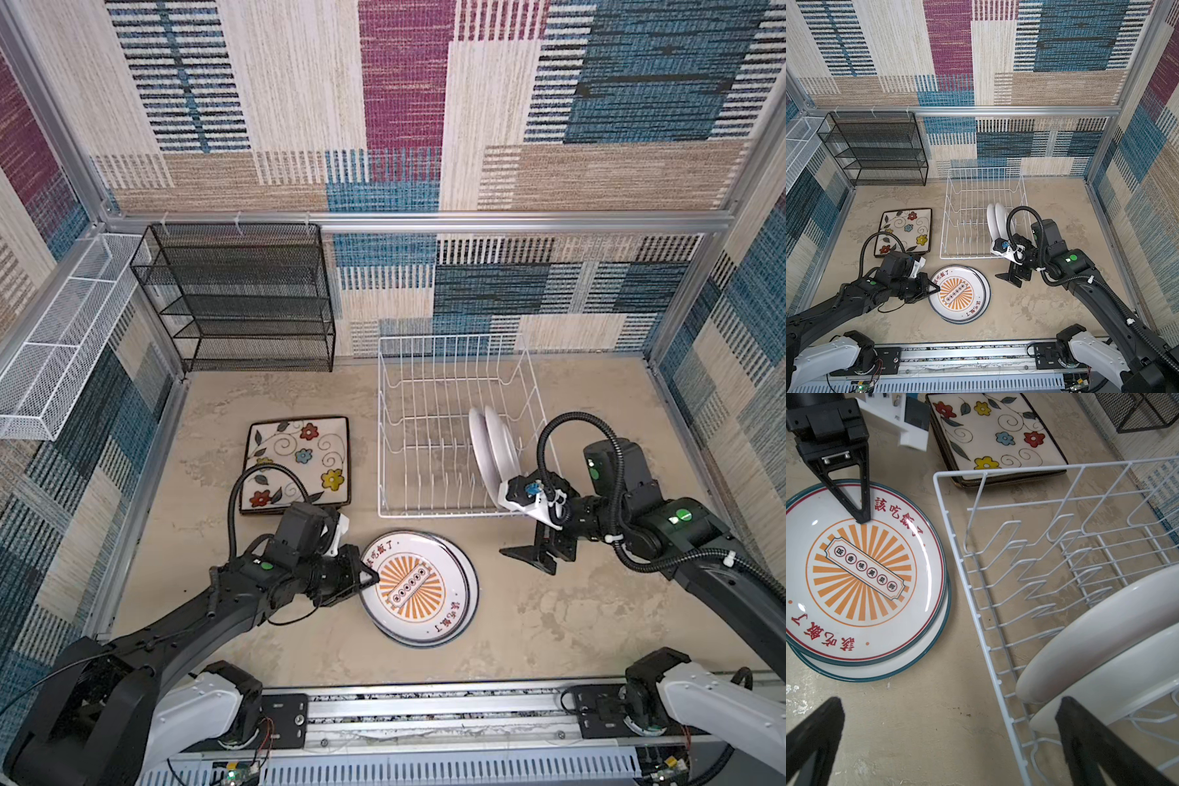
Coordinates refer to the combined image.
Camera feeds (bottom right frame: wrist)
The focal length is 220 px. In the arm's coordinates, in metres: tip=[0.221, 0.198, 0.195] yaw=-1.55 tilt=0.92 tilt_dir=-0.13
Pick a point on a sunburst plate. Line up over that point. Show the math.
Sunburst plate: at (850, 576)
Going straight down, the gripper lands at: (919, 702)
Error right in the image ≈ -0.092 m
Error up in the image ≈ 0.132 m
Image right, in the arm's axes = (cos(yaw), sin(yaw)) = (cos(-1.55), sin(-1.55)) = (0.021, -1.000)
Image up, in the arm's axes = (-sin(yaw), cos(yaw)) = (1.000, 0.021)
Move = error right · image right + error up · image up = -0.092 · (0.021, -1.000) + 0.132 · (1.000, 0.021) = (0.130, 0.095) m
Target = tip + move = (0.221, 0.198) + (0.130, 0.095) = (0.351, 0.293) m
Length of the move = √(0.130² + 0.095²) = 0.161 m
Lined up to begin with (within 0.02 m)? 0.161 ≥ 0.02, so no
